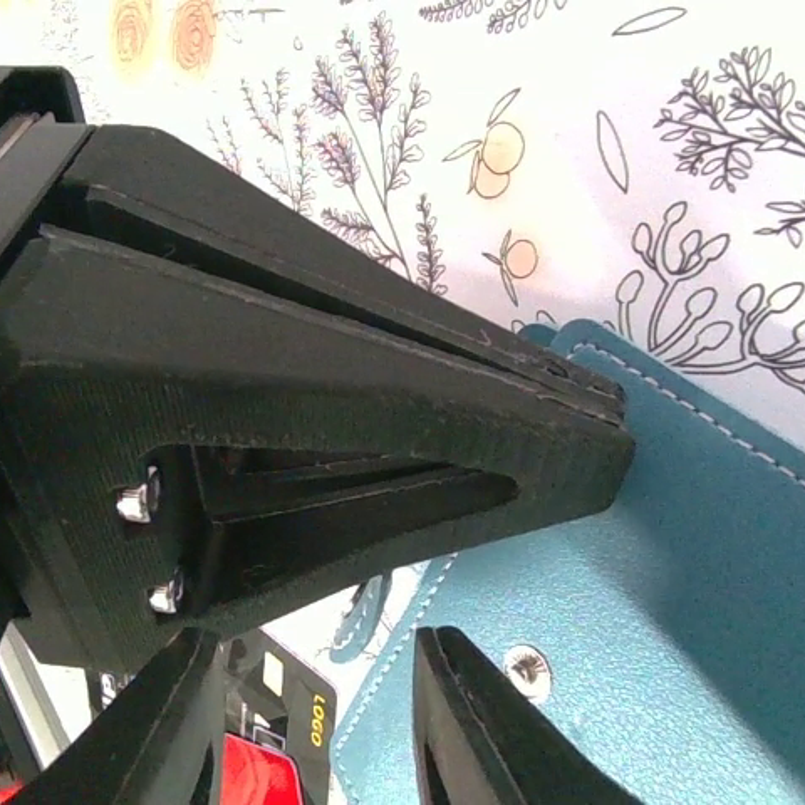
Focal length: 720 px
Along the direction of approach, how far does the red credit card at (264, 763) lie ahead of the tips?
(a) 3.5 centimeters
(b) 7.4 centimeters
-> b
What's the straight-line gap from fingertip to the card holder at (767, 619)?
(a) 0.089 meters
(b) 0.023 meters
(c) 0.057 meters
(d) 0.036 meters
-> c
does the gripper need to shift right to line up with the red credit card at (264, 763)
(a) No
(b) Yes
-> a
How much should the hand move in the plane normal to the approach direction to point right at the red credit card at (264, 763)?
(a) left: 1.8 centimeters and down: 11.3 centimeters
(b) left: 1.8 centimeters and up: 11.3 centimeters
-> a
